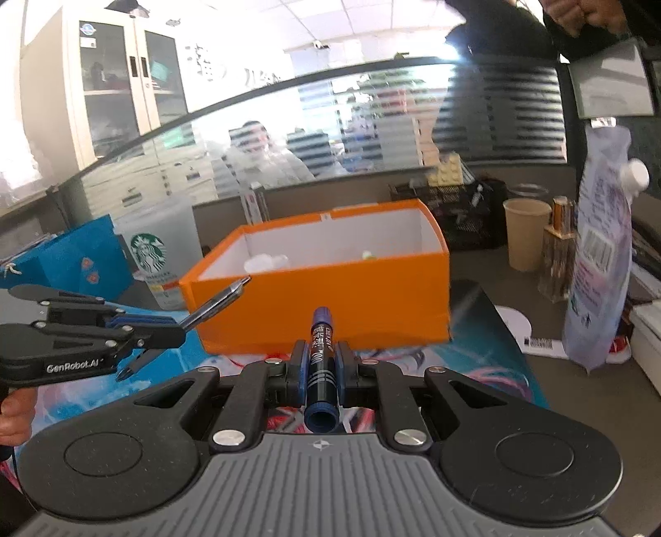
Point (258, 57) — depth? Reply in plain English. That's 306.8 cm.
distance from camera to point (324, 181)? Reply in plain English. Somewhere near 60.3 cm.
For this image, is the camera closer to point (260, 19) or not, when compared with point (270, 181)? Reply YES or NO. NO
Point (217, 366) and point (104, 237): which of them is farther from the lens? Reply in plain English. Point (104, 237) is farther.
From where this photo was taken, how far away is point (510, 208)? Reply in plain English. Point (510, 208) sits about 37.6 cm away.
